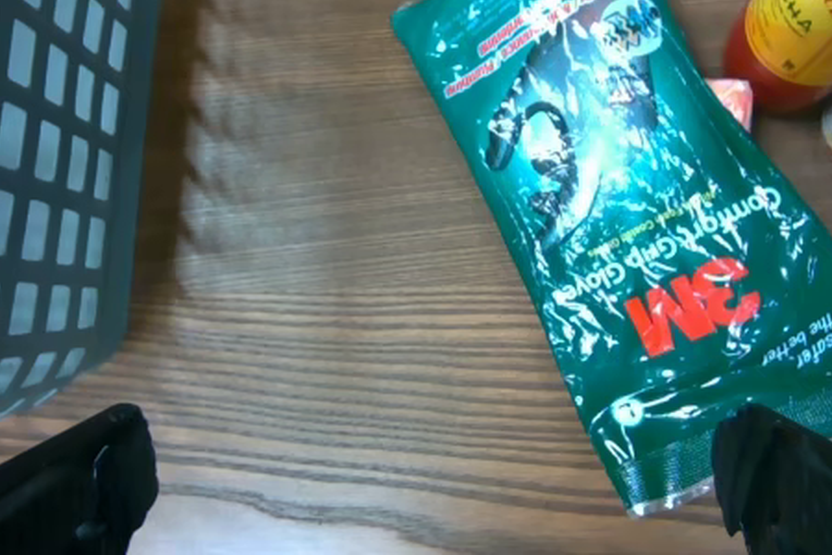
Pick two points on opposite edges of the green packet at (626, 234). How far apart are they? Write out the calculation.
True span ~ 12.5 cm
Endpoints: (532, 296), (756, 150)
Span in the image = sqrt((756 - 532)**2 + (296 - 150)**2) = 267 px
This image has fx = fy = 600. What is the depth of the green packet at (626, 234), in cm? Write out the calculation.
Distance from the camera = focal length * true span / span in the image = 600 * 12.5 / 267 = 28.1 cm
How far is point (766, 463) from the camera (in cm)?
8.6
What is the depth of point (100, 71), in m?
0.308
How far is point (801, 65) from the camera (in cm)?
26.1
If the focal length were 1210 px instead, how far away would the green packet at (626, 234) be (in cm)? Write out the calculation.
Distance from the camera = focal length * true span / span in the image = 1210 * 12.5 / 267 = 56.6 cm
